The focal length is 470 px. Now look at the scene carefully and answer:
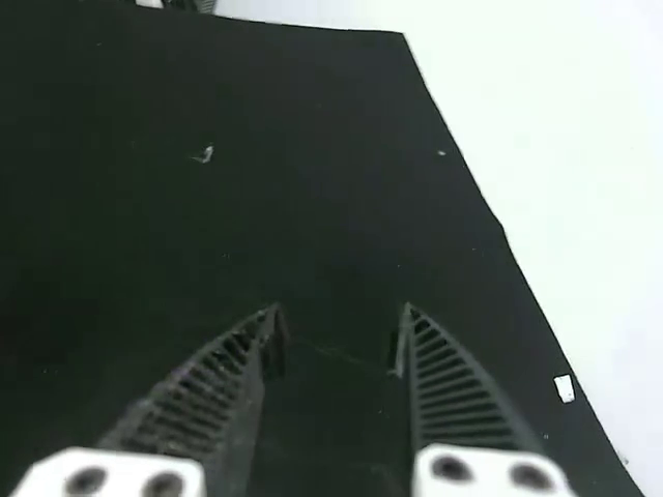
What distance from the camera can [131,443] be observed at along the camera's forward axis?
0.084 meters

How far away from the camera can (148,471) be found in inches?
2.94

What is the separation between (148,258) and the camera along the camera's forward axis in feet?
0.983

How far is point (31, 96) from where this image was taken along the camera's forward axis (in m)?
0.323
